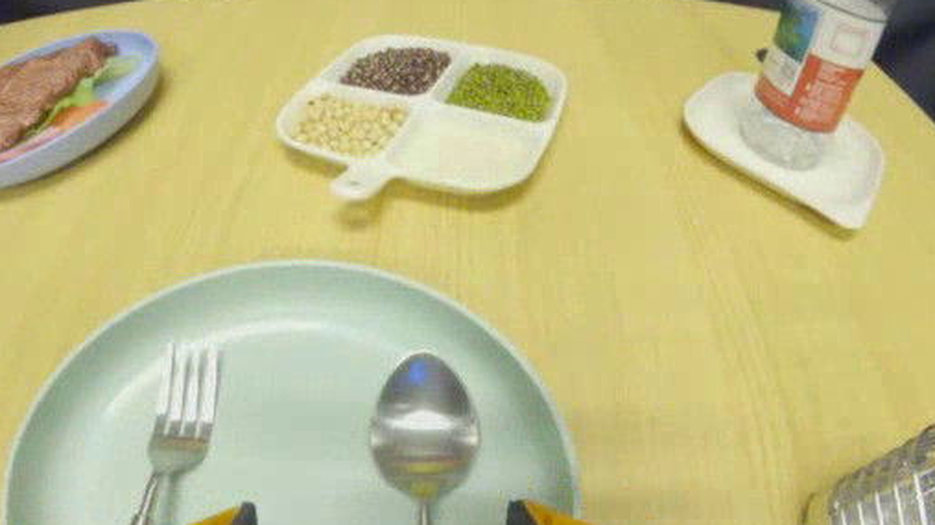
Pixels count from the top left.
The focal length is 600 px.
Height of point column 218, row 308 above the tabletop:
0.7 inches
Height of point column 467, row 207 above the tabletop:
0.0 inches
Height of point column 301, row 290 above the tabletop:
0.8 inches
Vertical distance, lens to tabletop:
8.3 inches
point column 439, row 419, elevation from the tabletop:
0.7 inches
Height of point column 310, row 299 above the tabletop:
0.7 inches
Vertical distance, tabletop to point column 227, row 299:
0.8 inches
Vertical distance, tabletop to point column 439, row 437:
0.6 inches
